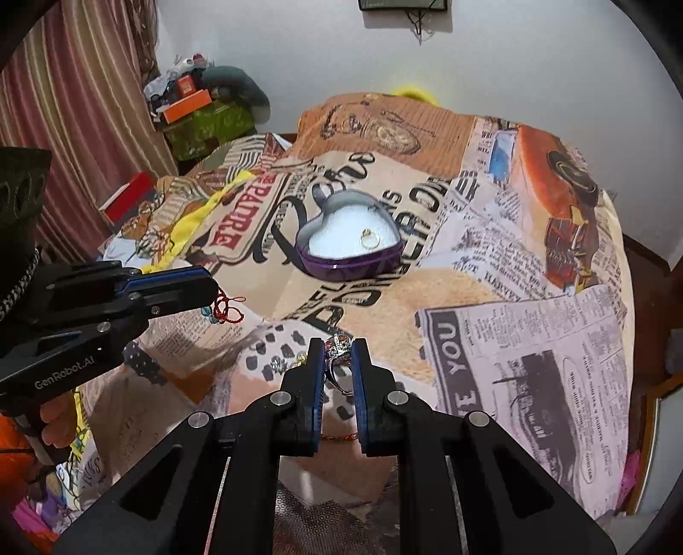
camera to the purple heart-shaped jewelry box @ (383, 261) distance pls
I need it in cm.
24.2 cm
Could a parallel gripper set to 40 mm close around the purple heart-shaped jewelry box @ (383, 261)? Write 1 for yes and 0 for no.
0
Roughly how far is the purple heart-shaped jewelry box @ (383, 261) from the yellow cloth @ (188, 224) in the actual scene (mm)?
431 mm
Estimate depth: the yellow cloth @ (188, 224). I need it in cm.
48.0 cm
